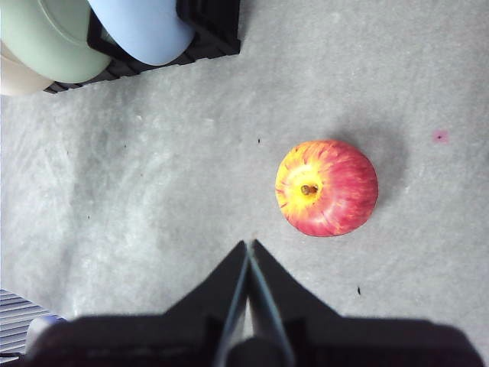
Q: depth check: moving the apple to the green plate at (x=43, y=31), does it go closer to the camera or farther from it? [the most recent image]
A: Farther
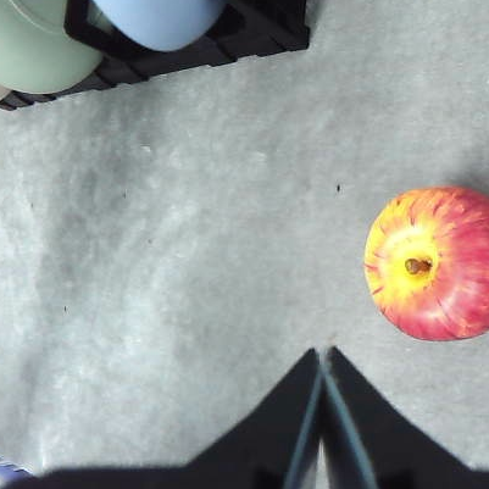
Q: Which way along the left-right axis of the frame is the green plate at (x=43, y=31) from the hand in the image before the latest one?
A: Left
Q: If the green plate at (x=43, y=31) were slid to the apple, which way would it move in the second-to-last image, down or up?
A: Down
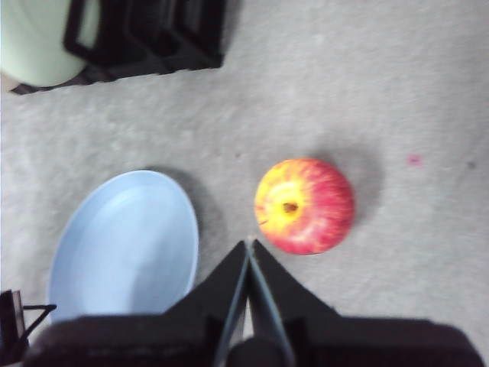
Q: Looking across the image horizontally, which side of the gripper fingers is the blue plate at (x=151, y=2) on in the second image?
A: Left
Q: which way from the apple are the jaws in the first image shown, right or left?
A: Left
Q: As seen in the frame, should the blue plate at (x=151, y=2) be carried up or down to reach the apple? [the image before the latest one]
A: Down
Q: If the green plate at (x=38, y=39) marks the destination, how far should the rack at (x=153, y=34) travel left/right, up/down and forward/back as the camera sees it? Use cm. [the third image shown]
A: Left: 11.6 centimetres / down: 1.2 centimetres / back: 1.8 centimetres
